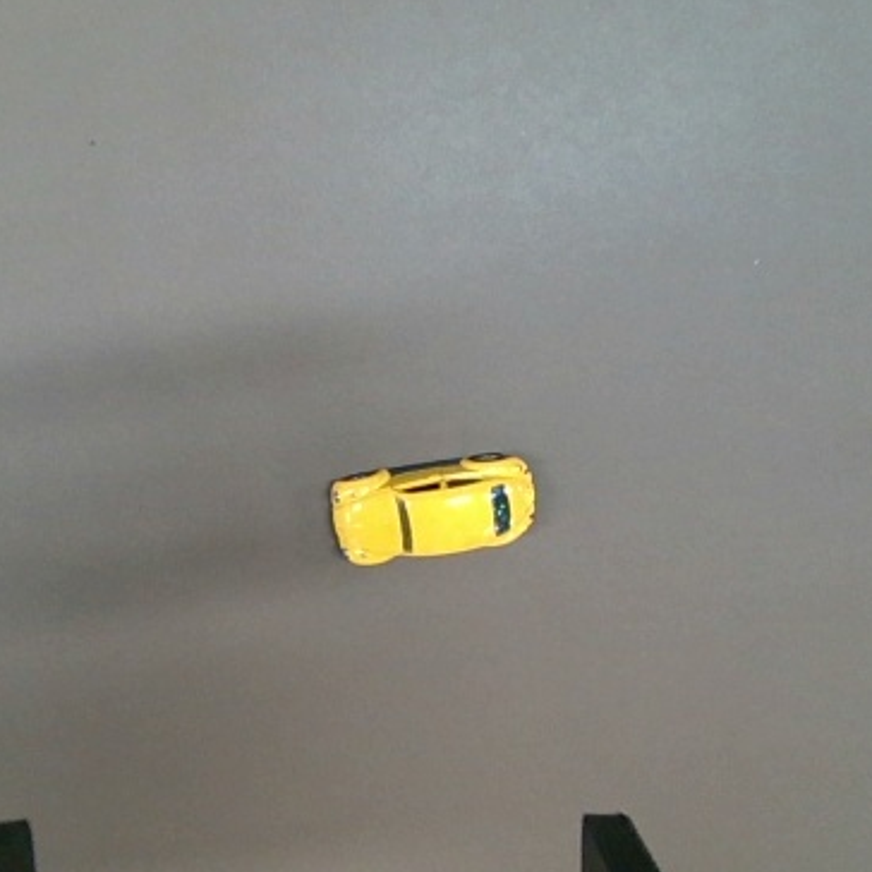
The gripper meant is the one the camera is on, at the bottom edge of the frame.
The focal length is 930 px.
Which way is the yellow beetle car from the hand, and how far along each of the hand's axes? Use centimetres. Round it.
Answer: Right 6 centimeters, up 2 centimeters, forward 32 centimeters.
